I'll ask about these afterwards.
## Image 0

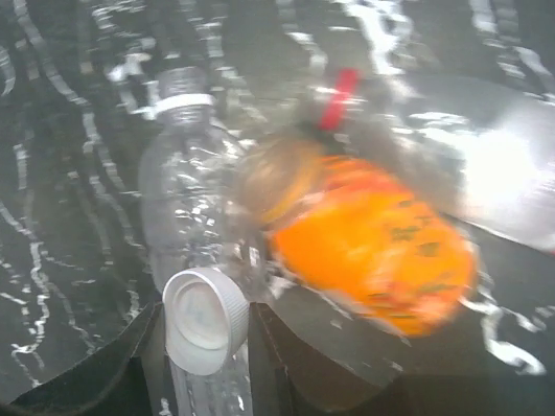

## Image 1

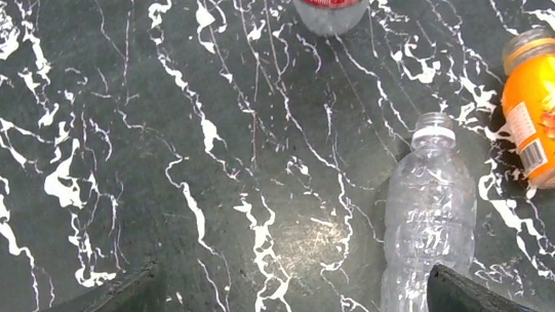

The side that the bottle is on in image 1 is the right.
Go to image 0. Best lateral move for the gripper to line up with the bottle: right.
